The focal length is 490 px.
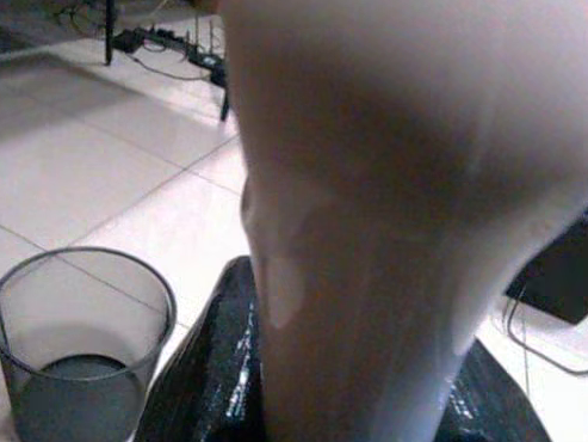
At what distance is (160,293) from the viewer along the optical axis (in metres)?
0.692

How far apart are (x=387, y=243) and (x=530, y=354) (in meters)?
1.301

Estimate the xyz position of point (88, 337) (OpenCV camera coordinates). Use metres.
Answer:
(-0.337, 0.191, 0.782)

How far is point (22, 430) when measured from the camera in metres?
0.656

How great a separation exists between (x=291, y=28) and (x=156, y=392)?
5.0 centimetres

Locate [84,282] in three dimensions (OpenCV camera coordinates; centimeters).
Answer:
(-31.4, 9.2, 71.5)

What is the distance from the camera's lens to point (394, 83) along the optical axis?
50 millimetres

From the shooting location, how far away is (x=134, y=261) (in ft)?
2.307

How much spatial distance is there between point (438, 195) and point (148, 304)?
71.3cm

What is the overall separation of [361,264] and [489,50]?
0.088ft

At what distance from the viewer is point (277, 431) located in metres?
0.060

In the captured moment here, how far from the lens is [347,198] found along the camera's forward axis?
5.6 centimetres

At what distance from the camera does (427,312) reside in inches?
2.50

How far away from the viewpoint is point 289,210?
61 millimetres
